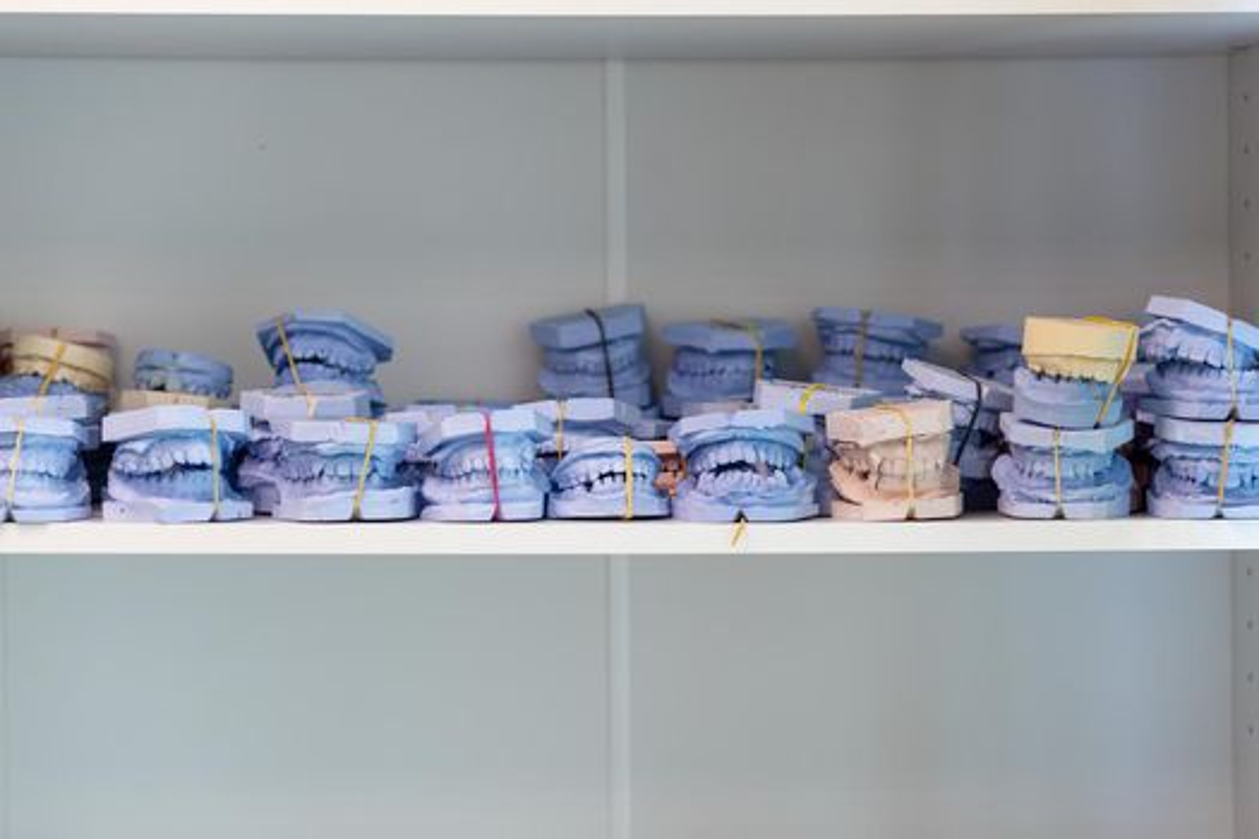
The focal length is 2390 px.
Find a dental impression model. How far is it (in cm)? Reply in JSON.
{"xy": [967, 425], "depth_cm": 118.2}
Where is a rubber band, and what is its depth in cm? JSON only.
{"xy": [907, 456], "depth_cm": 112.7}
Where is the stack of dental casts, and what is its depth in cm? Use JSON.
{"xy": [1068, 423], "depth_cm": 112.4}
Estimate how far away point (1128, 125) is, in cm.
133.7
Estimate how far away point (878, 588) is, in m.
1.348
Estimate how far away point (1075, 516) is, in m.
1.126
